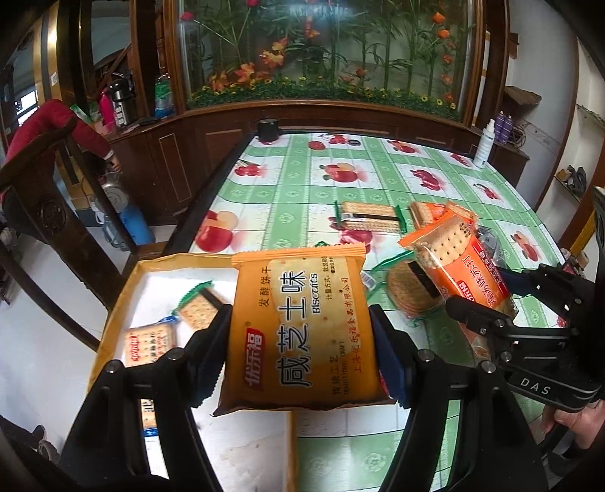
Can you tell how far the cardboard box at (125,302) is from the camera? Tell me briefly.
Roughly 7.9 inches.
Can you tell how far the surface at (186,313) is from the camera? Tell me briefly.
Roughly 8.1 inches.
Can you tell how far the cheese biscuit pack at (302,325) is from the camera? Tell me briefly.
Roughly 4.0 inches.
